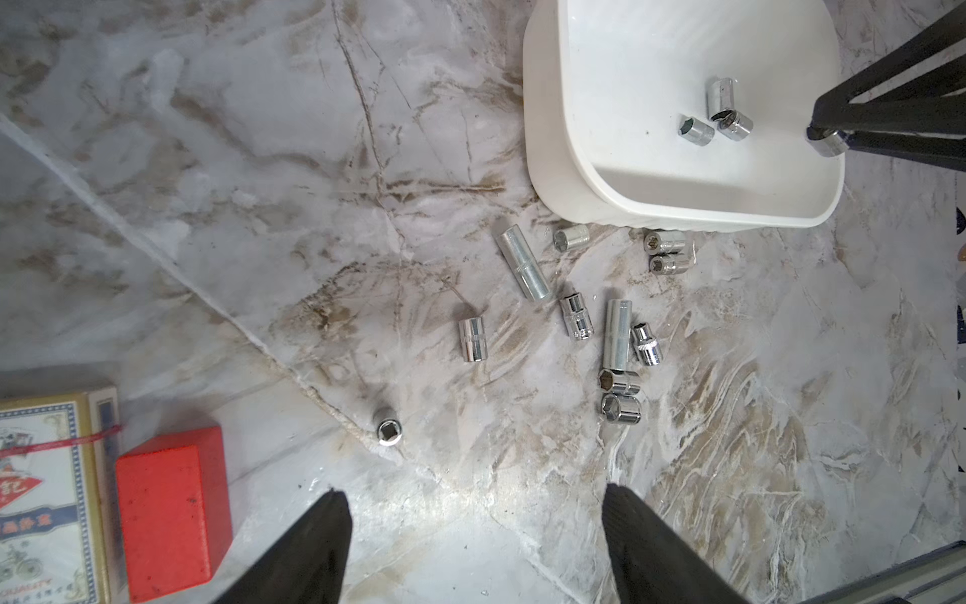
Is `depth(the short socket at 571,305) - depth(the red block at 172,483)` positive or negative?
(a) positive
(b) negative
a

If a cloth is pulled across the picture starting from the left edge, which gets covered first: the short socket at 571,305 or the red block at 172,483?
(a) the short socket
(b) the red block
b

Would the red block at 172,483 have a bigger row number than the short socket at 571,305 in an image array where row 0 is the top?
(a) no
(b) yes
b

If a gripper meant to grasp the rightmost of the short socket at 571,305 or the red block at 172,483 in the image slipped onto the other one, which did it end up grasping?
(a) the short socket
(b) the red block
b

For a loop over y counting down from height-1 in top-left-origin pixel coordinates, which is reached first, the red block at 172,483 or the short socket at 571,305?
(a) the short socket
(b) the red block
b

